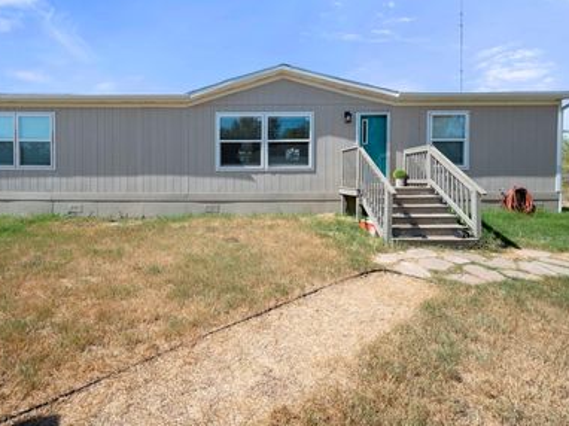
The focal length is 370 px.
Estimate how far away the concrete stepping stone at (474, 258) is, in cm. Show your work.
Edge pixels: (461, 256), (485, 257)
Actual span ≈ 34.2 cm
Span in pixels = √((485 − 461)² + (257 − 256)²) = 24 px
Distance from the camera = focal length × actual span ÷ span in pixels = 370 × 34.2 ÷ 24 = 527.3 cm
